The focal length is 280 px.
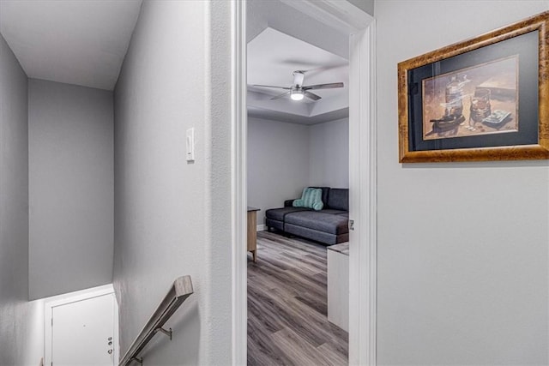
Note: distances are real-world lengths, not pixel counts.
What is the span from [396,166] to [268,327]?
1693 mm

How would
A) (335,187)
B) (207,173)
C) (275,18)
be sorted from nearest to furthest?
(207,173)
(275,18)
(335,187)

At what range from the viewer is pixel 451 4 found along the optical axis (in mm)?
1203

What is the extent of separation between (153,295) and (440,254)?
1.51 meters

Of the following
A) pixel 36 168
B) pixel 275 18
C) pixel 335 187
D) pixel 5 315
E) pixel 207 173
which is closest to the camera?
pixel 207 173

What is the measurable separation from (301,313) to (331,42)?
7.44 ft

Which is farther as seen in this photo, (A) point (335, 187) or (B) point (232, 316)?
(A) point (335, 187)

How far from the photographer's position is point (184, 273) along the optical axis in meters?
1.16

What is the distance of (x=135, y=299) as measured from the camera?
2.17m

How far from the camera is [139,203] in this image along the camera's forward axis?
6.78 ft

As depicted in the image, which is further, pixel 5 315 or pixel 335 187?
pixel 335 187

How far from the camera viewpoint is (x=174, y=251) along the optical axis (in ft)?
4.22

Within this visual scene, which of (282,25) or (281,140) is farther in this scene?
(281,140)

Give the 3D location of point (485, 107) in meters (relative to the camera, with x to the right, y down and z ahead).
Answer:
(0.81, -0.29, 1.09)

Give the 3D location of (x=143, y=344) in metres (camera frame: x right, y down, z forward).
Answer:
(-0.72, 0.89, 1.56)

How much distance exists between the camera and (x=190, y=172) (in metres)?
1.07

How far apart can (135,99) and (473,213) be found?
7.36ft

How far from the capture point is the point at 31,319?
10.3 ft

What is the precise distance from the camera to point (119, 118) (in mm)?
3143

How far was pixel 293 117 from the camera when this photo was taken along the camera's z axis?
5656 mm

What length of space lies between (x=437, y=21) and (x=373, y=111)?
459 millimetres

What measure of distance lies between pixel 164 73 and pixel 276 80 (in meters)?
2.98

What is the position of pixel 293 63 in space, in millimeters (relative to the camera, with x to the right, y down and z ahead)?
(241, -1491, 3535)
